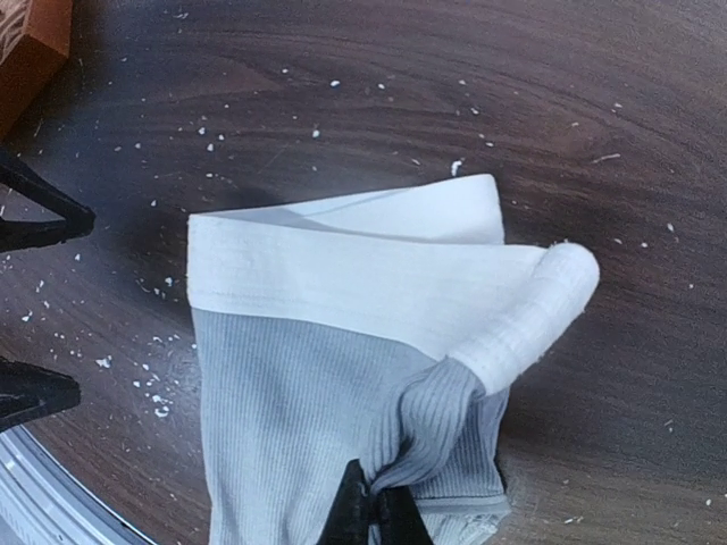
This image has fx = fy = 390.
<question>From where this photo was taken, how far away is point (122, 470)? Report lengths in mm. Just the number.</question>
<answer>176</answer>
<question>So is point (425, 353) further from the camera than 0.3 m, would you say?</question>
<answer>Nope</answer>
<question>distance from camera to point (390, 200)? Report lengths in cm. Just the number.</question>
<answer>14.4</answer>
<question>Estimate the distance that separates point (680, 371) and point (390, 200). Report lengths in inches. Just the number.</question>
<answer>5.6</answer>
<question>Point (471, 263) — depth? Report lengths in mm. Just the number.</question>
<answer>133</answer>
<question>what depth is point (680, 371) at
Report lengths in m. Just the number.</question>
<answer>0.121</answer>
